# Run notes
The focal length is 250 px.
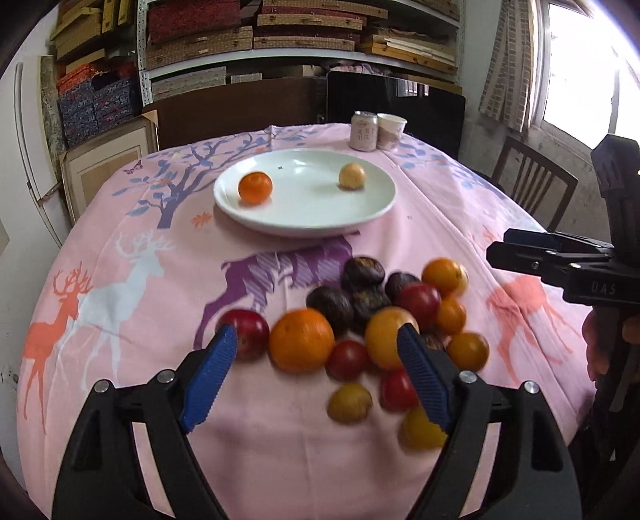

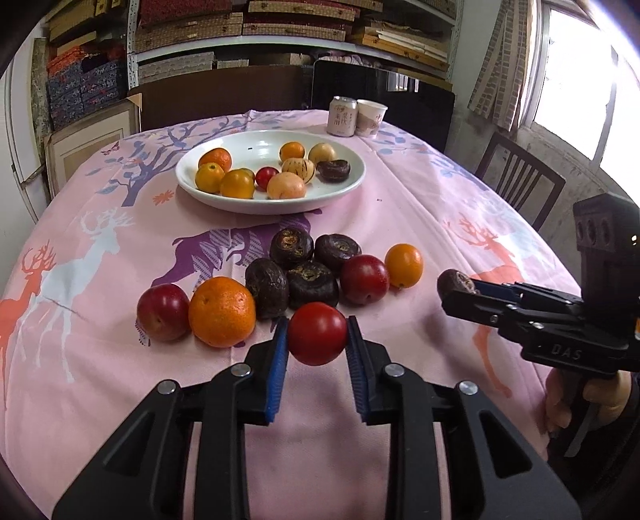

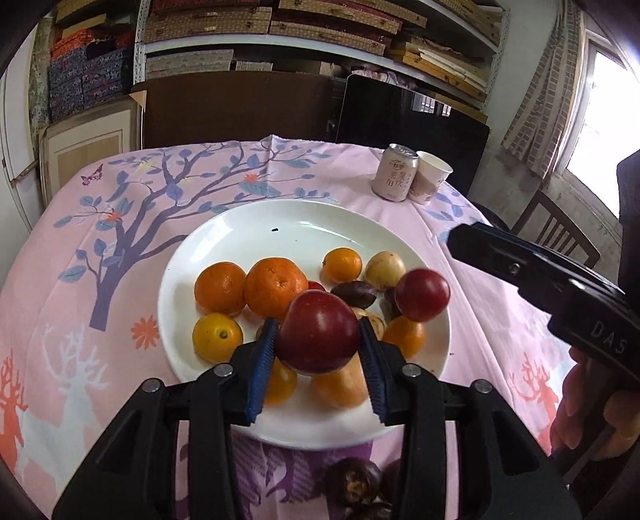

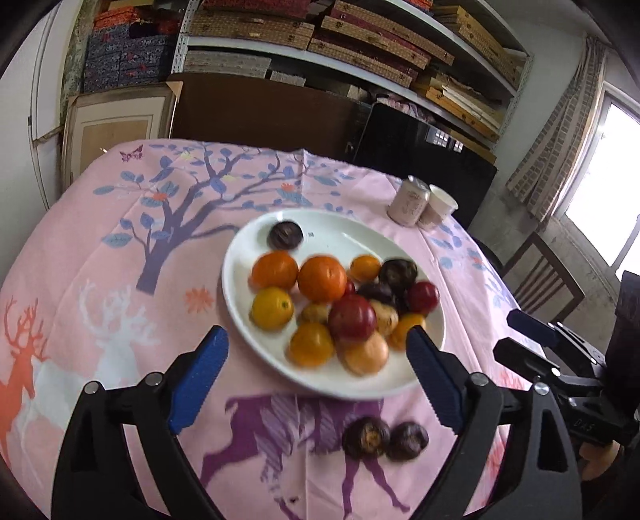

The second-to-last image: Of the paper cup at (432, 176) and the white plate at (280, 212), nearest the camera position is the white plate.
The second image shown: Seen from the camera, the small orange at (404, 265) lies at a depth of 19.8 centimeters.
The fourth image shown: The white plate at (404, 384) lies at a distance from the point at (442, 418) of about 13.4 centimeters.
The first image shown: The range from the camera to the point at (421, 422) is 11.7 centimeters.
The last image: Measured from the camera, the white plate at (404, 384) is 18.7 centimeters away.
